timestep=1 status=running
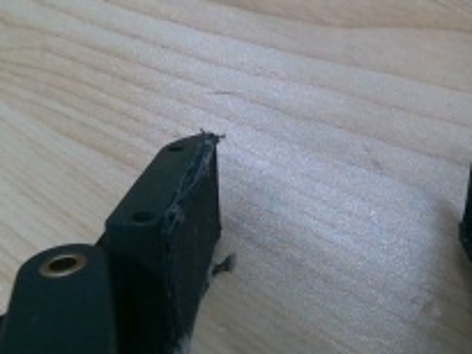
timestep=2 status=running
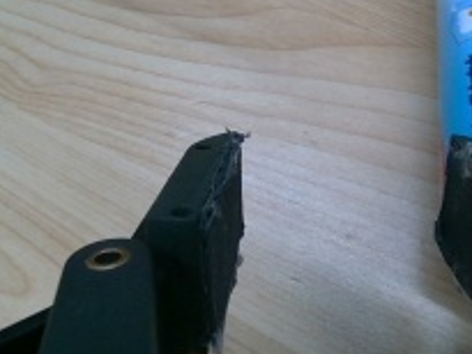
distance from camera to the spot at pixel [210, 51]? ~19 centimeters.
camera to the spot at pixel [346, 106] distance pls ~16 centimeters.
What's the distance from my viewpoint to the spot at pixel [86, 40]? ~20 centimeters.
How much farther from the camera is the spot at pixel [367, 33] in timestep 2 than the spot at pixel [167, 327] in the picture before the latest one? 11 centimeters.
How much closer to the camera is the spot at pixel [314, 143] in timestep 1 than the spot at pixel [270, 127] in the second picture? 5 centimeters.
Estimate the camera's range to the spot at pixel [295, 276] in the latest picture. ~14 centimeters.
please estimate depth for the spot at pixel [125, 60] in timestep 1 ~14 centimeters.
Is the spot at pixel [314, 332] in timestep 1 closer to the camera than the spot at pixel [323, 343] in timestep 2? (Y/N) Y.
